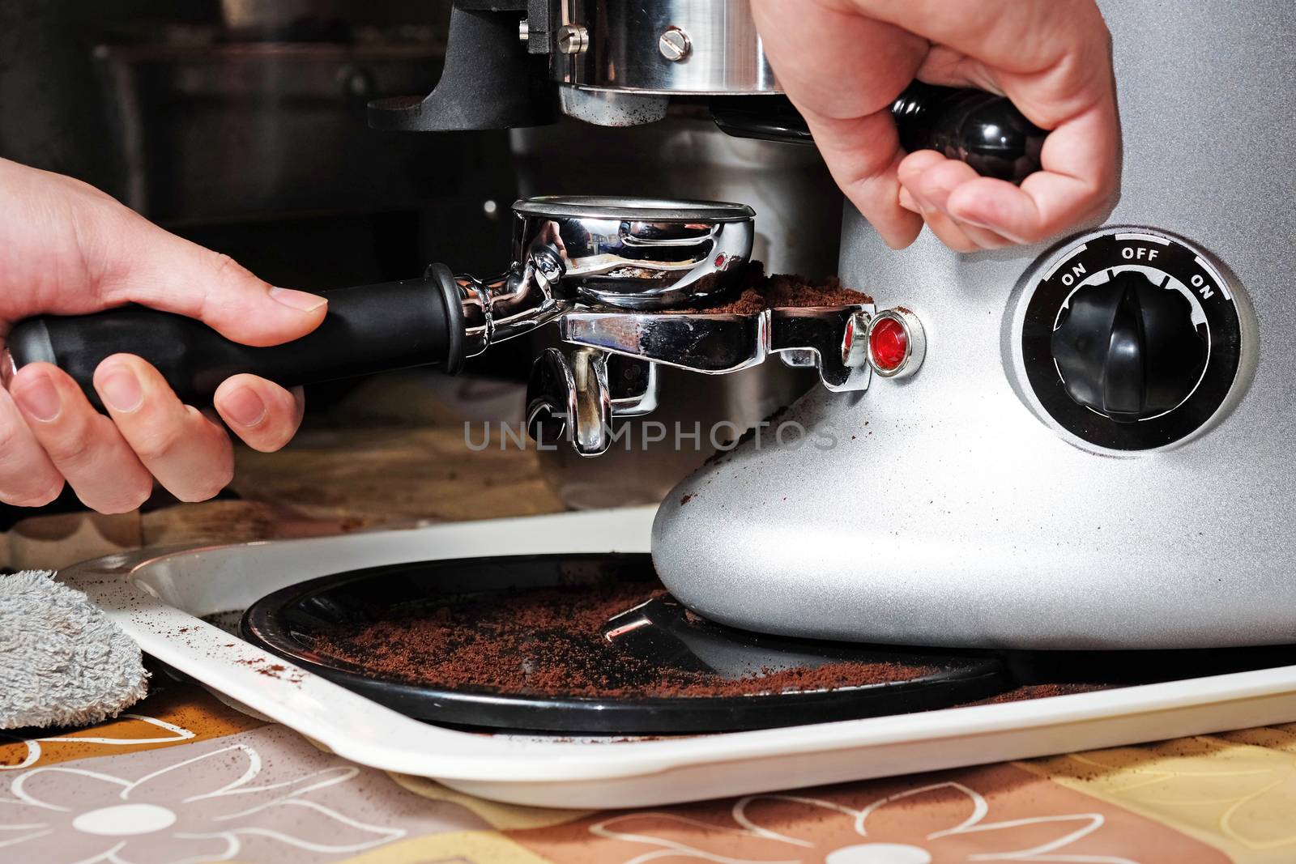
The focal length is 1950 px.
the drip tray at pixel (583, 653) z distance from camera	55.9 cm.
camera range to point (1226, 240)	52.0 cm.
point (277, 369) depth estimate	52.2 cm.
